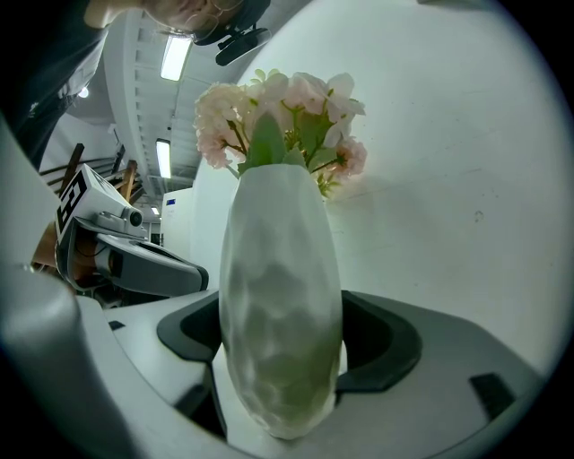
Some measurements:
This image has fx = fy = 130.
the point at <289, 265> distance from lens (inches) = 2.6
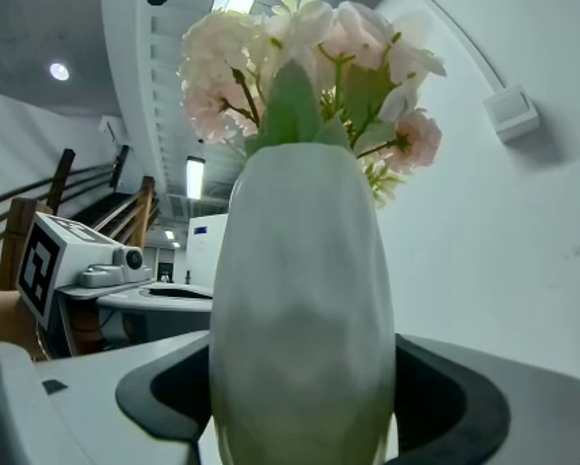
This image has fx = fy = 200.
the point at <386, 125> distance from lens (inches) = 3.4
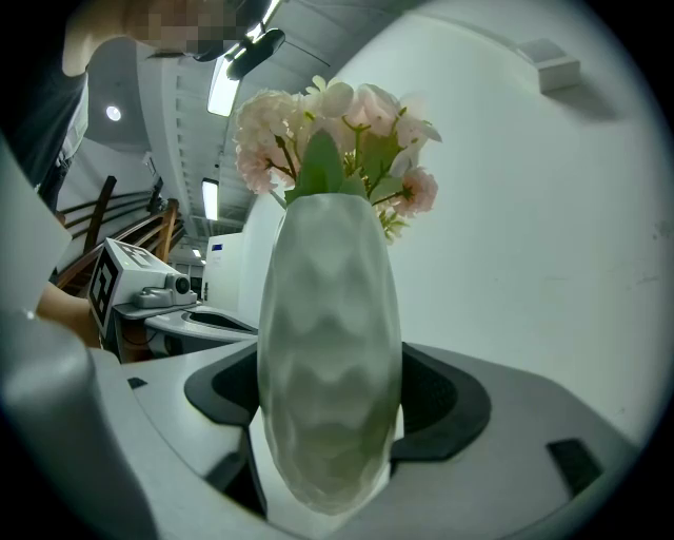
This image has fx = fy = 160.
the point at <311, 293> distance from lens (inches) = 2.7
